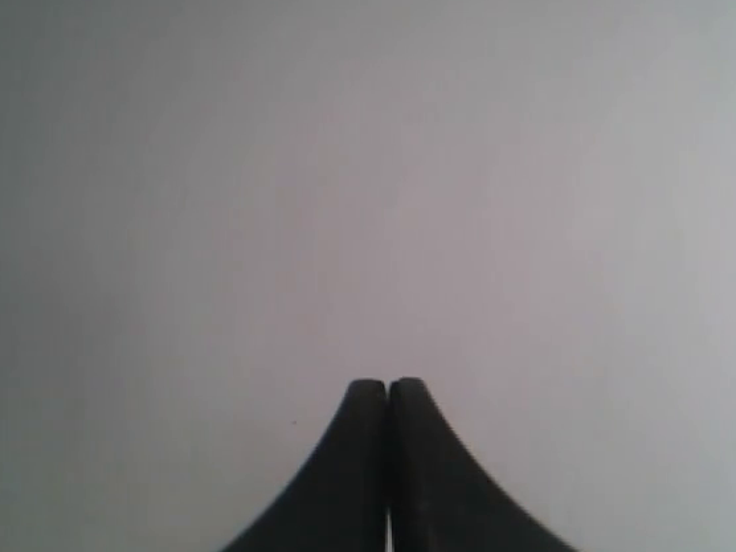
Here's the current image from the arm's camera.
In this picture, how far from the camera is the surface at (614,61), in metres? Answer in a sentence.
Its depth is about 0.711 meters.
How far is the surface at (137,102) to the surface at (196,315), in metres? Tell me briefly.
0.275 meters
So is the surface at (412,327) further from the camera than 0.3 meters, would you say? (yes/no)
yes
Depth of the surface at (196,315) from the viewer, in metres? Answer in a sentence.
That's 0.817 meters.
